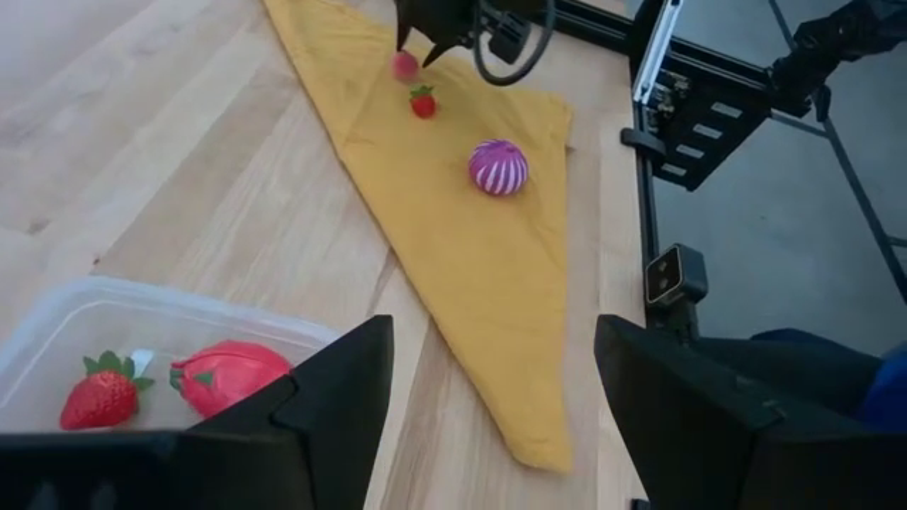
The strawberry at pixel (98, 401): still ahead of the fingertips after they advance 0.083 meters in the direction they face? yes
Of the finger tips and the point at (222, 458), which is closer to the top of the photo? the finger tips
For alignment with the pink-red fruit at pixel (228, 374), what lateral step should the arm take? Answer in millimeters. left 136 millimeters
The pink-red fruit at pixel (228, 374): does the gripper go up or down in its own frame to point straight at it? down
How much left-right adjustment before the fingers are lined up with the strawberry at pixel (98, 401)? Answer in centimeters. left 20.4 centimeters
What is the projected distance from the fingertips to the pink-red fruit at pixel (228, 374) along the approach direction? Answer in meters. 0.116 meters
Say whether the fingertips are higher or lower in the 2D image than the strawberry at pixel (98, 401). higher
